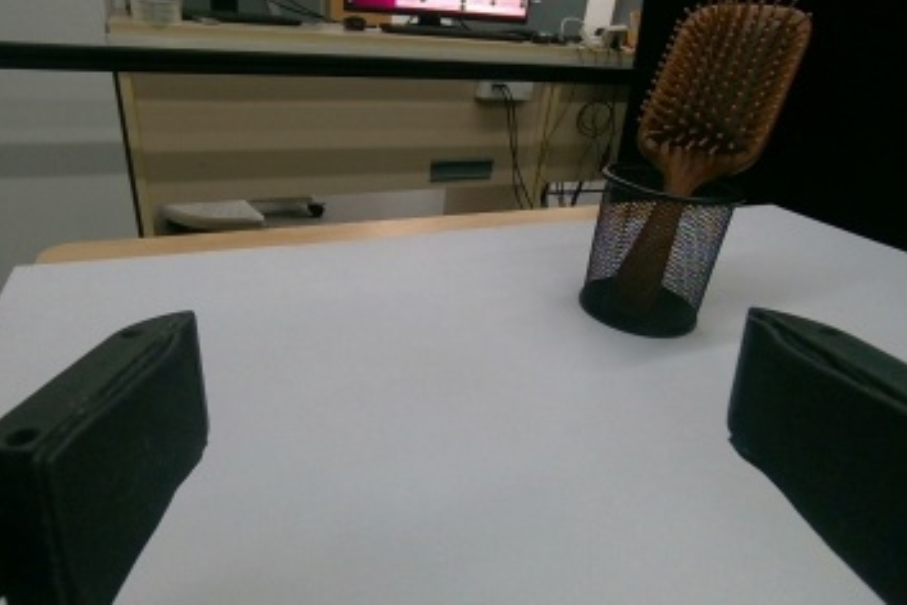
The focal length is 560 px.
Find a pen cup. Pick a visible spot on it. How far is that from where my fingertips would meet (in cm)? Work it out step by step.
Where the fingertips would meet: at (458, 329), depth ≈ 11.2 cm
Pen cup: at (657, 239), depth ≈ 34.7 cm
Ahead = object depth − fingertip depth = 34.7 − 11.2 = 23.5 cm
Right of the fingertips ≈ 14.7 cm
Down from the fingertips ≈ -4.2 cm
Straight-line distance = √(ahead² + right² + down²) = √(23.5² + 14.7² + (-4.2)²) = 28.0 cm
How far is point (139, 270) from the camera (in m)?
0.407
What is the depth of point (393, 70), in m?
1.162
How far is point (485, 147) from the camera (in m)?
1.676
